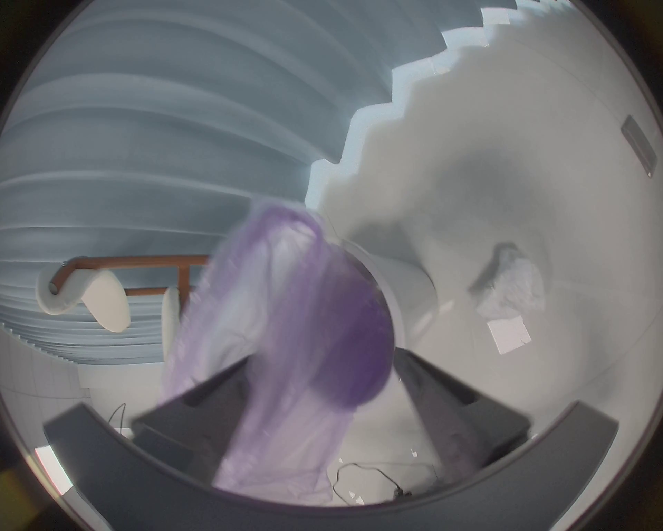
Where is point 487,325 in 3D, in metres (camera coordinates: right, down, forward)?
(0.289, 0.108, 0.251)

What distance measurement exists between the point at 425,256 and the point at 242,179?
1.586 feet

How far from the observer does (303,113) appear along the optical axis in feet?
1.108

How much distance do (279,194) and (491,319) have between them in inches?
23.34

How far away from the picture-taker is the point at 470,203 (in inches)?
10.78

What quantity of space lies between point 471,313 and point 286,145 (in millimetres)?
592

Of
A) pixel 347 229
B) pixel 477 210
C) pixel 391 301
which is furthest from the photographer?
pixel 347 229

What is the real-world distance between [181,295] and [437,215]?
0.624 m

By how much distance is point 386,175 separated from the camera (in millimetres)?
402

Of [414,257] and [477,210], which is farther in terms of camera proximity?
[414,257]

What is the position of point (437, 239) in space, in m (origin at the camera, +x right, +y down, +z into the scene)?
(0.216, -0.055, 0.324)

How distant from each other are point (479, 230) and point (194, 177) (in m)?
0.618

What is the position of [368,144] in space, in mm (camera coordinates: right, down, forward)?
(108, -340, 434)

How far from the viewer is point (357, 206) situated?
18.45 inches

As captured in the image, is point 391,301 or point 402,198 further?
point 402,198

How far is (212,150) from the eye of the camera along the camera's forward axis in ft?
1.115

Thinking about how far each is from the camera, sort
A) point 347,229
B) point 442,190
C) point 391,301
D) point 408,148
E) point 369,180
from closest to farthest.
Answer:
point 391,301
point 442,190
point 408,148
point 369,180
point 347,229

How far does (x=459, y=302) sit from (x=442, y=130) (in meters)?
0.368

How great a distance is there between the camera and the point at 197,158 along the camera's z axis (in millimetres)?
322

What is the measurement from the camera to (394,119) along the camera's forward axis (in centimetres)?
37.1

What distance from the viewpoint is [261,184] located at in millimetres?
460

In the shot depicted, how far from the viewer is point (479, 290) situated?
0.266 metres
